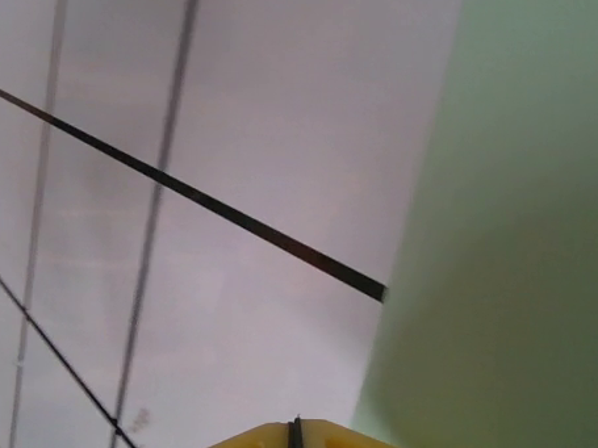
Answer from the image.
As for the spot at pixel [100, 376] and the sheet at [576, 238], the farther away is the spot at pixel [100, 376].
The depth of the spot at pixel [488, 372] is 9.8 cm.
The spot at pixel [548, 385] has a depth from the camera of 9.0 cm.
